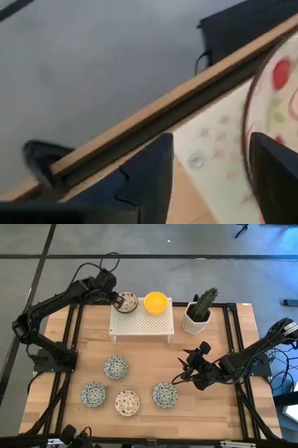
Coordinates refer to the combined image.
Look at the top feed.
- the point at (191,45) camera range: 1411 millimetres
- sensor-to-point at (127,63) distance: 1465 millimetres
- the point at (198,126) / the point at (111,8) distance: 1524 millimetres
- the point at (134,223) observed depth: 62 millimetres
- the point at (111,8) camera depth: 1583 millimetres
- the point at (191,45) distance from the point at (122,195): 1409 millimetres
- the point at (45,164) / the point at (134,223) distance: 322 millimetres
